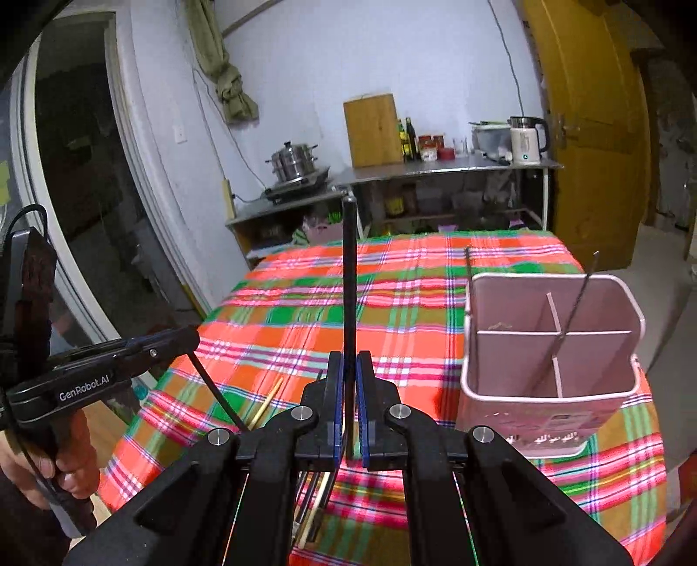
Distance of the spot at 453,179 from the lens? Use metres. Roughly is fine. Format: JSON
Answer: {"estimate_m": 1.37}
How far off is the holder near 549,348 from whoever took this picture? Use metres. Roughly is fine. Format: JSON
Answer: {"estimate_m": 0.15}
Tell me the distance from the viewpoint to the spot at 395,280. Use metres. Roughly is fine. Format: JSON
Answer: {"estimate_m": 0.44}
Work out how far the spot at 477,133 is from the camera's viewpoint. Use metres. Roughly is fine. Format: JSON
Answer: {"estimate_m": 1.17}
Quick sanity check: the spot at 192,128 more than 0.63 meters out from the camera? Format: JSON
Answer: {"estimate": true}
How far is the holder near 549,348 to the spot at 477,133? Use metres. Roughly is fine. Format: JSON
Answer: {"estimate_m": 1.49}
